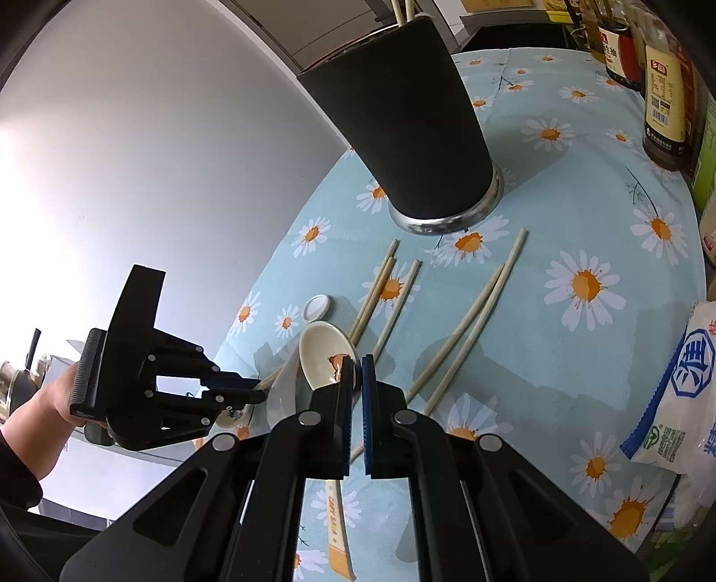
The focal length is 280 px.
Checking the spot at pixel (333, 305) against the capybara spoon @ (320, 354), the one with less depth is the capybara spoon @ (320, 354).
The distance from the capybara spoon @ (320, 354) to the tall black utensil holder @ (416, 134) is 15.0 centimeters.
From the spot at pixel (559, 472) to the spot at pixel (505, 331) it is 10.0 centimeters.
